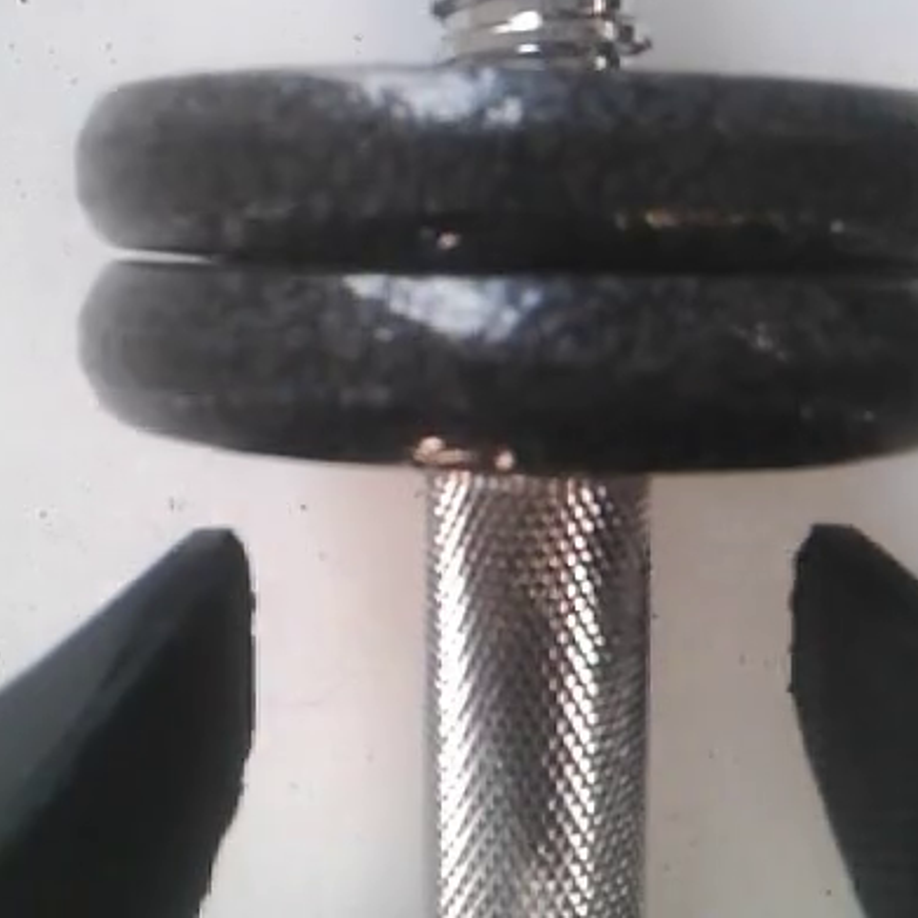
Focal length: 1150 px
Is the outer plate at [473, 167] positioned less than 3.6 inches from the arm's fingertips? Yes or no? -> Yes
